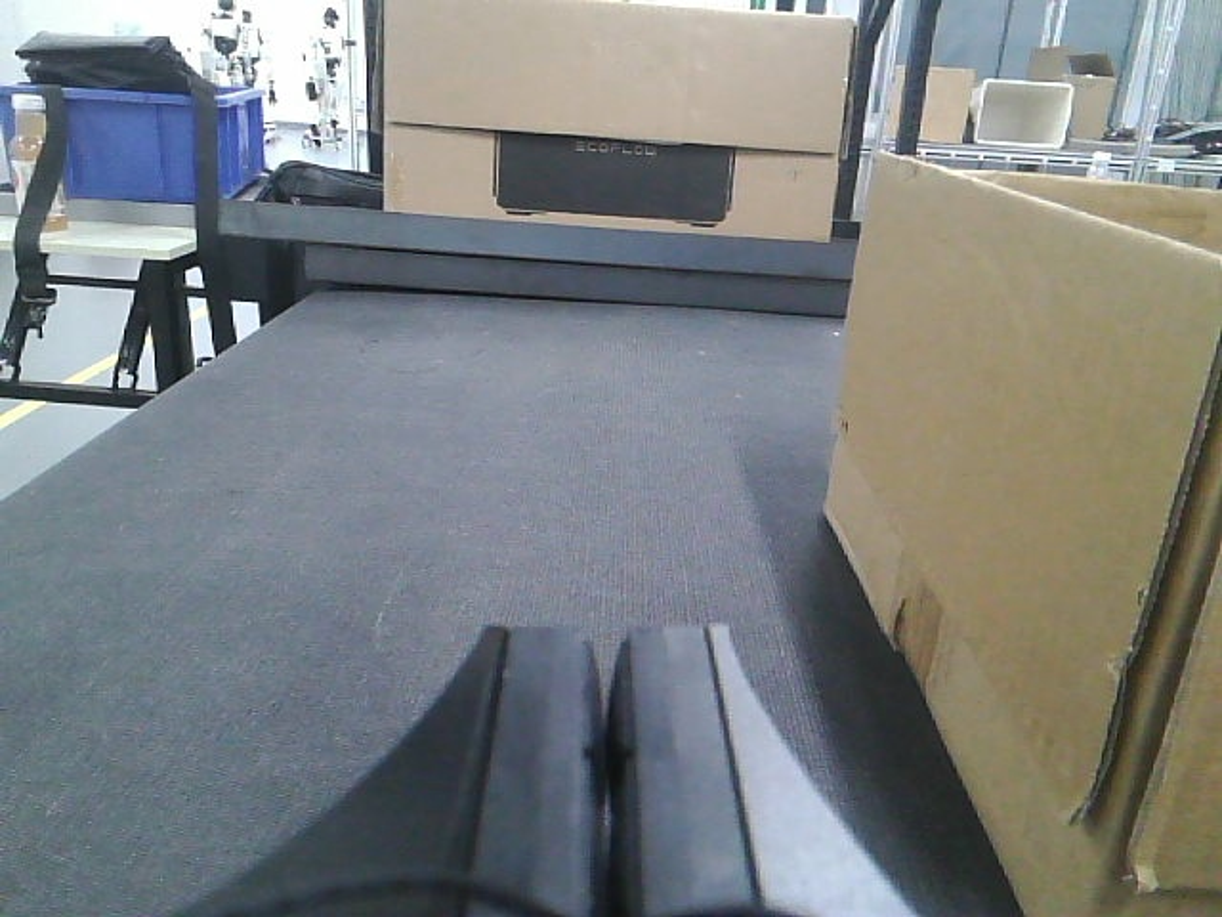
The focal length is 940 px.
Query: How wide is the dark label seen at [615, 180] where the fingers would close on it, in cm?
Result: It measures about 8.5 cm.
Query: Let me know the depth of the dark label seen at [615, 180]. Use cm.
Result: The depth is 111.6 cm.
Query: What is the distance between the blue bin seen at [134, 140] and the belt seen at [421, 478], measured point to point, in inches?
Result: About 41.6 in apart.
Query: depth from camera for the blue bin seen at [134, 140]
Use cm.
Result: Looks like 136.6 cm.
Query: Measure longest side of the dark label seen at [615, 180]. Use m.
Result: Roughly 0.275 m.
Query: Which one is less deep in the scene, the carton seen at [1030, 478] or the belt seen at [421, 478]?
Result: The carton is nearer.
